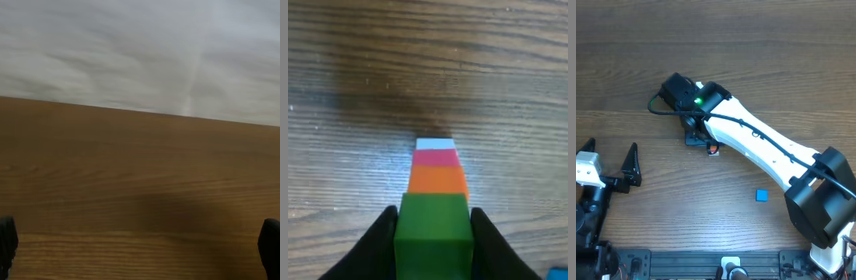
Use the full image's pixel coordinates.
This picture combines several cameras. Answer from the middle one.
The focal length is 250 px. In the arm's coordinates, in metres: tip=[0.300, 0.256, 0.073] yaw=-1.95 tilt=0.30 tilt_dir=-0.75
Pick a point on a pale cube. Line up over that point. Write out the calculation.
Pale cube: pixel (435, 144)
Spot straight below the gripper: (434, 217)
Gap right in the picture ≈ 0.004 m
Gap up in the picture ≈ 0.005 m
Picture right, in the arm's axes = (cos(yaw), sin(yaw)) = (cos(-1.95), sin(-1.95)) = (-0.370, -0.929)
Picture up, in the arm's axes = (-sin(yaw), cos(yaw)) = (0.929, -0.370)
Move = gap right × picture right + gap up × picture up = 0.004 × (-0.370, -0.929) + 0.005 × (0.929, -0.370) = (0.003, -0.006) m
Target = tip + move = (0.300, 0.256) + (0.003, -0.006) = (0.303, 0.250) m
Distance to move = √(0.003² + (-0.006)²) = 0.007 m
Lined up before moving (within 0.02 m)? 0.007 < 0.02, so yes
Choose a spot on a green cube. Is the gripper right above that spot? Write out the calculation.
Green cube: pixel (433, 226)
Spot straight below the gripper: (434, 217)
Gap right in the picture ≈ -0.001 m
Gap up in the picture ≈ 0.004 m
Picture right, in the arm's axes = (cos(yaw), sin(yaw)) = (cos(-1.95), sin(-1.95)) = (-0.370, -0.929)
Picture up, in the arm's axes = (-sin(yaw), cos(yaw)) = (0.929, -0.370)
Move = gap right × picture right + gap up × picture up = -0.001 × (-0.370, -0.929) + 0.004 × (0.929, -0.370) = (0.004, -0.001) m
Target = tip + move = (0.300, 0.256) + (0.004, -0.001) = (0.304, 0.255) m
Distance to move = √(0.004² + (-0.001)²) = 0.004 m
Lined up (within 0.02 m)? 0.004 < 0.02, so yes
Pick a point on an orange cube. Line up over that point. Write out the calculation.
Orange cube: pixel (439, 180)
Spot straight below the gripper: (434, 217)
Gap right in the picture ≈ 0.004 m
Gap up in the picture ≈ 0.005 m
Picture right, in the arm's axes = (cos(yaw), sin(yaw)) = (cos(-1.95), sin(-1.95)) = (-0.370, -0.929)
Picture up, in the arm's axes = (-sin(yaw), cos(yaw)) = (0.929, -0.370)
Move = gap right × picture right + gap up × picture up = 0.004 × (-0.370, -0.929) + 0.005 × (0.929, -0.370) = (0.003, -0.006) m
Target = tip + move = (0.300, 0.256) + (0.003, -0.006) = (0.303, 0.250) m
Distance to move = √(0.003² + (-0.006)²) = 0.007 m
Lined up before moving (within 0.02 m)? 0.007 < 0.02, so yes
